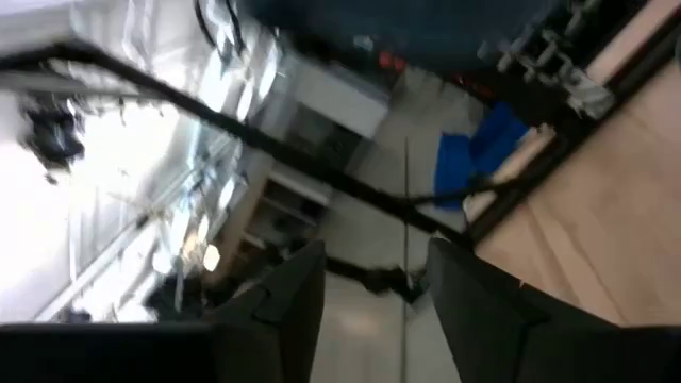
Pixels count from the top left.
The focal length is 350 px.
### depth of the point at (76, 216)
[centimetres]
320.2 cm.

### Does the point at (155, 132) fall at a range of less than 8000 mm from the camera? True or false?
True.

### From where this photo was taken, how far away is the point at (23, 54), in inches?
24.5 in.

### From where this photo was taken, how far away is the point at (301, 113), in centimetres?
614.1 cm.

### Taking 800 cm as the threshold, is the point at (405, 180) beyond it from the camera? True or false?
False.

